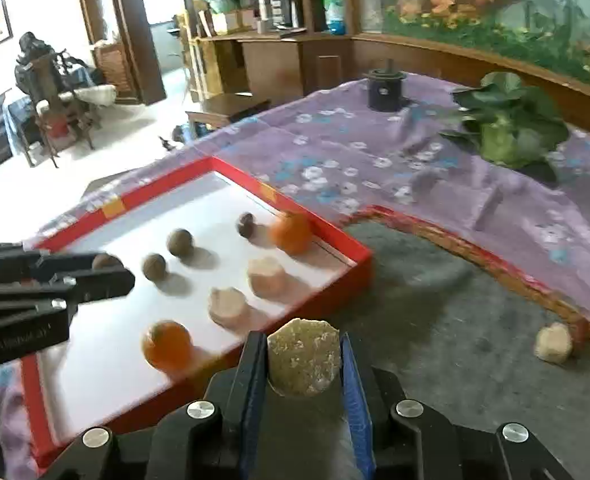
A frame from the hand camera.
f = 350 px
(1) Which is at less depth: the spot at pixel (102, 176) or the spot at pixel (134, 140)? Answer in JSON.
Solution: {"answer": "spot at pixel (102, 176)"}
(2) Locate the grey mat and estimate the distance from the camera (feet). Answer in JSON.
Solution: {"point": [465, 334], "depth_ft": 0.7}
(3) Give a pixel on a leafy plant, and its distance along the optical axis in feet. Answer in JSON.
Solution: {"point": [507, 129], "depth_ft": 1.1}
(4) distance camera the spot at pixel (98, 147)
(Unit: feet) Answer in JSON.
Solution: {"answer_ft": 8.7}
